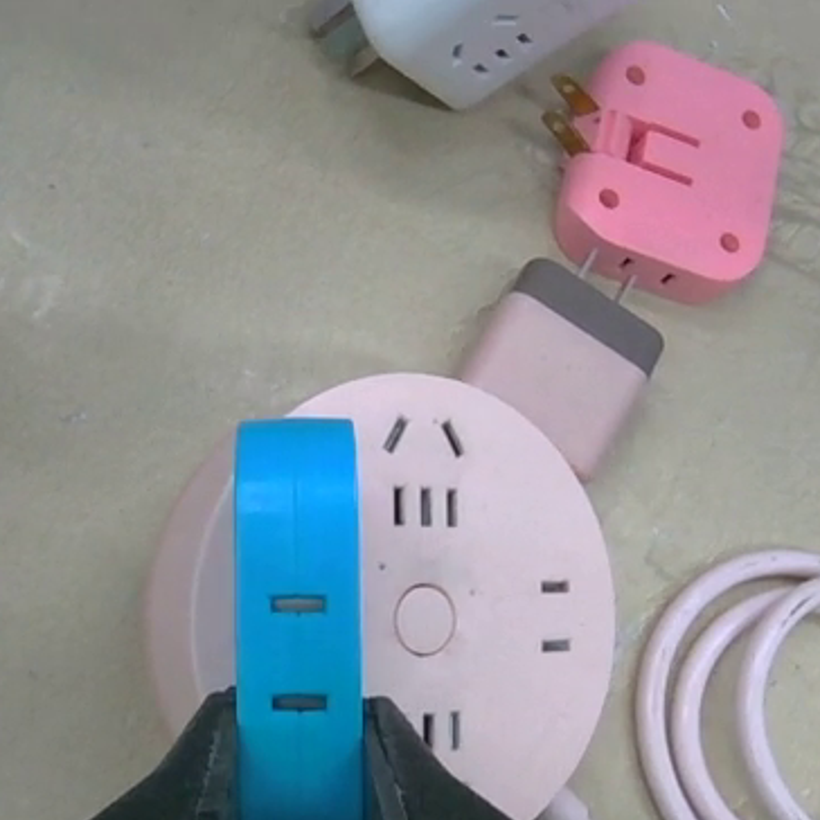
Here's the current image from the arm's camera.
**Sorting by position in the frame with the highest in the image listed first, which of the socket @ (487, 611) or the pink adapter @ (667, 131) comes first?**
The pink adapter.

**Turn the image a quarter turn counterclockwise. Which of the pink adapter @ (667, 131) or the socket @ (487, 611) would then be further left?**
The pink adapter.

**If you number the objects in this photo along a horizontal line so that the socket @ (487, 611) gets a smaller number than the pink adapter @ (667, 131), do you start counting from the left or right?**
Left.

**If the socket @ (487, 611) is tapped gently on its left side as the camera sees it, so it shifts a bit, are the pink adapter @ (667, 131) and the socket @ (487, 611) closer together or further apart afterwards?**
Closer together.

